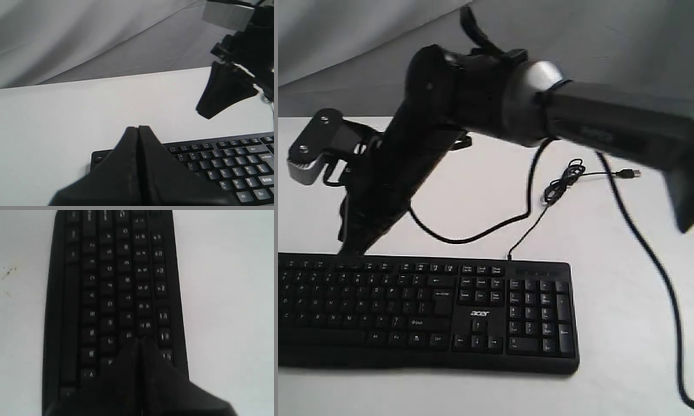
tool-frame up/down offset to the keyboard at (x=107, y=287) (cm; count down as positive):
-1.1
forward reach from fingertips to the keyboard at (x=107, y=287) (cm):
11.7
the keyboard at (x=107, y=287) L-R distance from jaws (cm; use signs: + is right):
-3.1
